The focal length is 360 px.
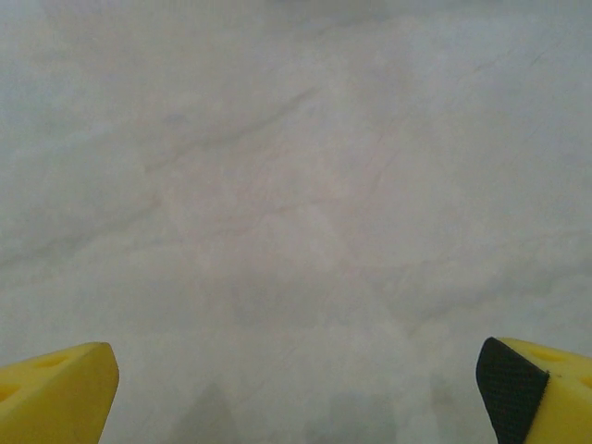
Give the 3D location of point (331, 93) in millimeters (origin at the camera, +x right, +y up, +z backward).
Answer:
(20, 66, -185)

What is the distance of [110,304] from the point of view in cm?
14.2

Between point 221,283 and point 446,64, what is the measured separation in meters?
0.156

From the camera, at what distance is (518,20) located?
19.5 centimetres

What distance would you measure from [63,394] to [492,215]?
0.479ft

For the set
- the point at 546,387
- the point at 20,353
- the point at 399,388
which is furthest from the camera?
the point at 20,353

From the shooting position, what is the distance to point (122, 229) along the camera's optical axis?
0.159 meters

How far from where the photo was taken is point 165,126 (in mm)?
189

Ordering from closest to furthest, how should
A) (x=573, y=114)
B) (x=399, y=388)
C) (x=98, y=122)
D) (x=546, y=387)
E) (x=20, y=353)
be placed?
1. (x=546, y=387)
2. (x=399, y=388)
3. (x=20, y=353)
4. (x=573, y=114)
5. (x=98, y=122)

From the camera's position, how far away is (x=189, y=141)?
18.1cm

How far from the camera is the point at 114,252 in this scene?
6.08 inches

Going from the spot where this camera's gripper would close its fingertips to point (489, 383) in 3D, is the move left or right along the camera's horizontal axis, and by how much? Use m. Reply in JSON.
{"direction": "right", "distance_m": 0.047}

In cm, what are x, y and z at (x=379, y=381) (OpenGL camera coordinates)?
(2.8, -5.1, -11.6)

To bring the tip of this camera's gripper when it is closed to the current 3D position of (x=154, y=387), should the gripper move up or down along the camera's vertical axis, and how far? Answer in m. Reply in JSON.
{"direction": "down", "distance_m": 0.022}

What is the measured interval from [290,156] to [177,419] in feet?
0.372

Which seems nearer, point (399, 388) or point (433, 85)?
point (399, 388)

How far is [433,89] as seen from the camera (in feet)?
0.581

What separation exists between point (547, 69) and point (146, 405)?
0.226m

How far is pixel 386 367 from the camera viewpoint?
4.65 inches

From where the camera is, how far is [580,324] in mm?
117

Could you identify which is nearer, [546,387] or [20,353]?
[546,387]

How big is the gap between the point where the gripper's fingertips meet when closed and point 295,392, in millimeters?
32

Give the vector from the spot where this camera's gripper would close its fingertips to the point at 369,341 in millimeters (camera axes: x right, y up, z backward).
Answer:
(25, -5, -30)

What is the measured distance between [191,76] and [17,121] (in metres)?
0.104

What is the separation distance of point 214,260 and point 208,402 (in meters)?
0.052

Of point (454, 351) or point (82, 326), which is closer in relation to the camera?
point (454, 351)

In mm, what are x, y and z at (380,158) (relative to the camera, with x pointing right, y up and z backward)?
(39, 29, -160)
